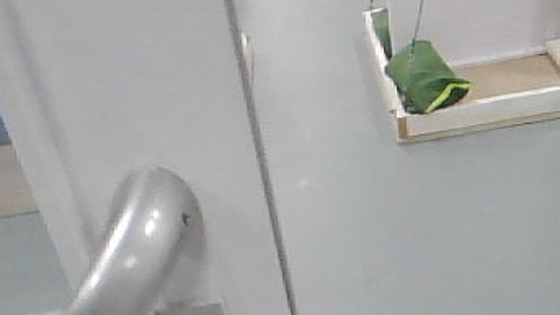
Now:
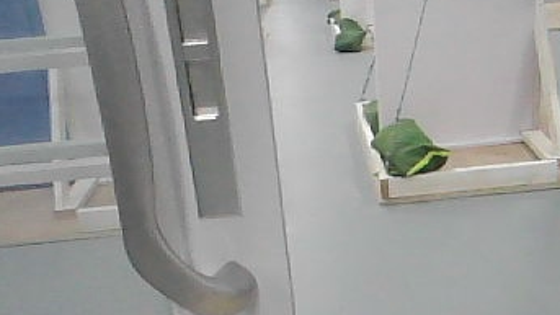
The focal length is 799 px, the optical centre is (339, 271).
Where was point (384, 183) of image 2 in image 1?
[402, 121]
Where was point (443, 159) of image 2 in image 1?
[463, 90]
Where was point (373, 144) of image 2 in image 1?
[387, 71]
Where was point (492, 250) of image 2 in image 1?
[518, 197]
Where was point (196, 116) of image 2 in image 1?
out of view
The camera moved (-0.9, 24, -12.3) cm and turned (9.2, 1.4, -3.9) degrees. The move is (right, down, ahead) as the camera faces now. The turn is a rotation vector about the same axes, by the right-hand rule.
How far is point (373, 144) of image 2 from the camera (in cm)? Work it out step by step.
Same point in image 1: (387, 71)
Lens distortion: small
Corrected for the turn = (387, 71) rotated by (-9.2, -1.4, 3.9) degrees = (375, 206)
Shift in y = 206 - 144 = 62 px
Pixels from centre = 206 - 271 = -65 px
Depth = (focal length * move down - pixels from centre * move ahead) / shift = (799 * 24 - (-65) * (-12.3)) / 62 = (19176 - 799.5) / 62 = 18376.5 / 62 = 296.4 cm
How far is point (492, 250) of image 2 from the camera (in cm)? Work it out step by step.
Same point in image 1: (518, 197)
Lens distortion: small
Corrected for the turn = (518, 197) rotated by (-9.2, -1.4, 3.9) degrees = (498, 337)
Shift in y = 337 - 250 = 87 px
Pixels from centre = 337 - 271 = 66 px
Depth = (focal length * move down - pixels from centre * move ahead) / shift = (799 * 24 - 66 * (-12.3)) / 87 = (19176 - (-811.8)) / 87 = 19987.8 / 87 = 229.7 cm
